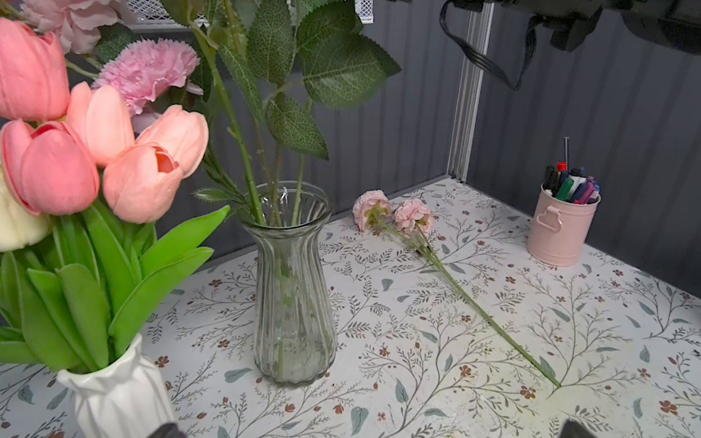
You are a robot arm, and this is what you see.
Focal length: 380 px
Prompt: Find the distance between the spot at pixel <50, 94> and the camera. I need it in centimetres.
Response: Looks like 20.5cm.

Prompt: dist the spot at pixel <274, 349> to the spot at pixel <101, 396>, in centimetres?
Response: roughly 18.1cm

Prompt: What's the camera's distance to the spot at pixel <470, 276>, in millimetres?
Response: It's about 626mm away.

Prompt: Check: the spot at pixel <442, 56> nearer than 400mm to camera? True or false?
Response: false

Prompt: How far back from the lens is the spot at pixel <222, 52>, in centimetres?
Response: About 24.6cm.

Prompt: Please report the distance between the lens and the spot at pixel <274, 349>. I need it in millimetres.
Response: About 422mm.

